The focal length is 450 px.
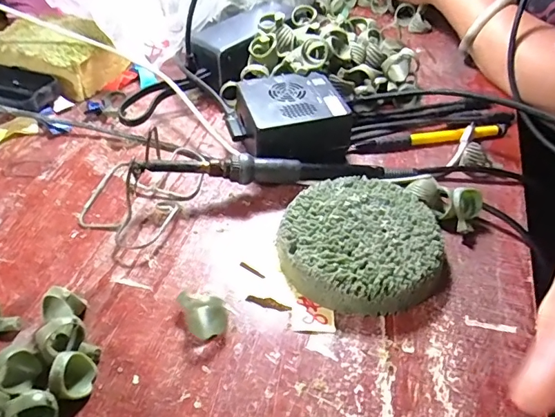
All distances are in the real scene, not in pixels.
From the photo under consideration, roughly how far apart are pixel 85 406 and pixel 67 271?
0.095 metres

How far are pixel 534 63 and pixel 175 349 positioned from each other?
0.402m

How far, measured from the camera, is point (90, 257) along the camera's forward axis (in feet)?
0.988

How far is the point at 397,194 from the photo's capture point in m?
0.312

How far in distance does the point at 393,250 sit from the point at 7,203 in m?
0.284

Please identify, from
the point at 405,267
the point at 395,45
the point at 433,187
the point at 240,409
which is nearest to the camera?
the point at 240,409

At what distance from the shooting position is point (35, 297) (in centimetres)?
27.9

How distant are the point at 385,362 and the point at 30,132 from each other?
361 millimetres

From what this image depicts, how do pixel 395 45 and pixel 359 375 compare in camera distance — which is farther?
pixel 395 45

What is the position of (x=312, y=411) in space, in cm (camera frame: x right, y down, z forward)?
(1.8, 10.3, 22.7)

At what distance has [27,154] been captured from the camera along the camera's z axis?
0.383 meters

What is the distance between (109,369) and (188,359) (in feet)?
0.140

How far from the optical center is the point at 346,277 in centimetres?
26.2

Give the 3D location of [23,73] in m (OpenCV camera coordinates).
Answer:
(-0.249, -0.133, 0.439)

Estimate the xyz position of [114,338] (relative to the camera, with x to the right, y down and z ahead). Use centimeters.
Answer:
(-9.4, 7.5, 25.8)

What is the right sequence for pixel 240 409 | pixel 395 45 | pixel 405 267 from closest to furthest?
1. pixel 240 409
2. pixel 405 267
3. pixel 395 45

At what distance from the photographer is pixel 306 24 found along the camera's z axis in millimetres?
444

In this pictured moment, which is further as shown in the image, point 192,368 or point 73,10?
point 73,10

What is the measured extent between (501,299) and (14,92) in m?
0.467

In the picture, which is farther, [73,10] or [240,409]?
[73,10]

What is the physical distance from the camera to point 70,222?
12.73 inches

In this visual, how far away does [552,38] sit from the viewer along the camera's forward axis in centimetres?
40.8

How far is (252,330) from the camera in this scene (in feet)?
0.859
